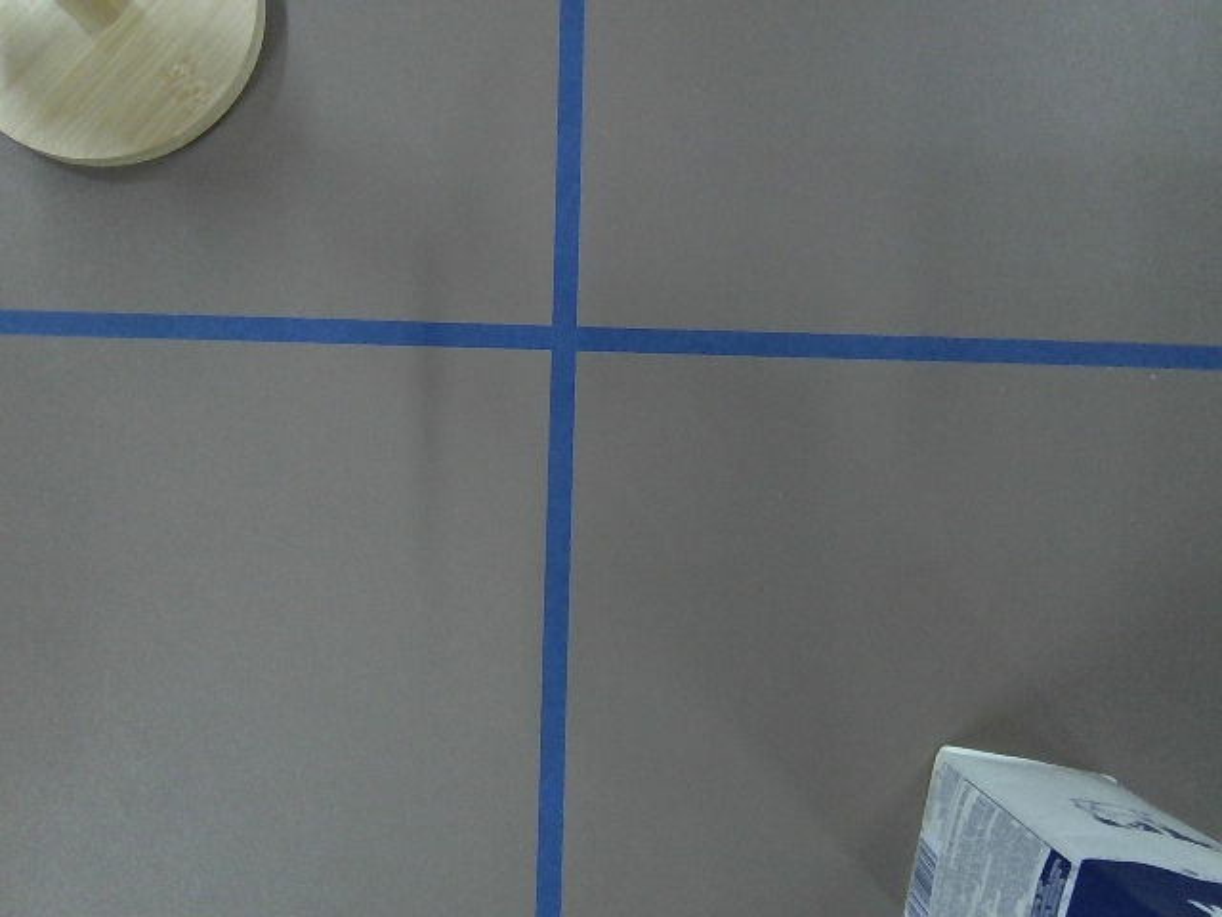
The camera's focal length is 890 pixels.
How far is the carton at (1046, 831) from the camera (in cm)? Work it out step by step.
Physical span ≈ 9.6 cm
Endpoints: (921, 831), (1198, 831)
Span in the image = 1198 − 921 = 277 px
Depth = focal length × physical span / span in the image = 890 × 9.6 / 277 = 30.8 cm
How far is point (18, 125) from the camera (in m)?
0.359
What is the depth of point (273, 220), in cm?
36.6
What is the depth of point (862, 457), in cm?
36.6
